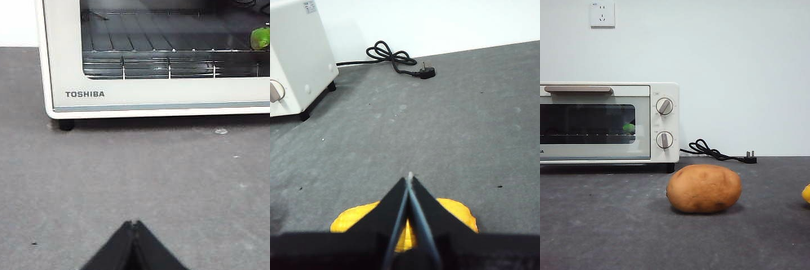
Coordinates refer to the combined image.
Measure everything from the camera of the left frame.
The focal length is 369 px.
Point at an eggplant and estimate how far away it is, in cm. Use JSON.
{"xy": [260, 38], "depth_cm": 39.7}
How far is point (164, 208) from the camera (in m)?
0.328
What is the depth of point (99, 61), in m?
0.383
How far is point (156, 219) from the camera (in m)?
0.315
